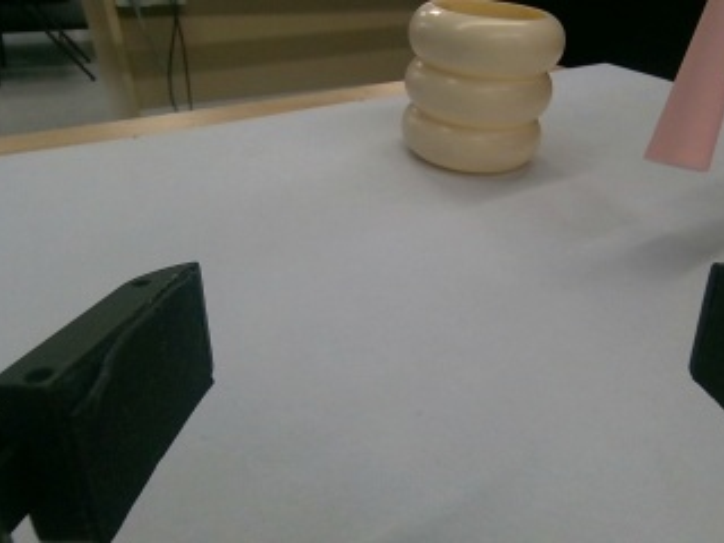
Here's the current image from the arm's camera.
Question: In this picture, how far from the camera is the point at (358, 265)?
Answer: approximately 9.8 inches

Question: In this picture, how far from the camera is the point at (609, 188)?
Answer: approximately 13.0 inches

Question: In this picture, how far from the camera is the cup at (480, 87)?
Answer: approximately 12.0 inches

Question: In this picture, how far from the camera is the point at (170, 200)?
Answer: approximately 11.8 inches

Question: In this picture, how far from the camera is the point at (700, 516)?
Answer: approximately 5.7 inches

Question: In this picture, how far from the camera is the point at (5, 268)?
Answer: approximately 9.5 inches

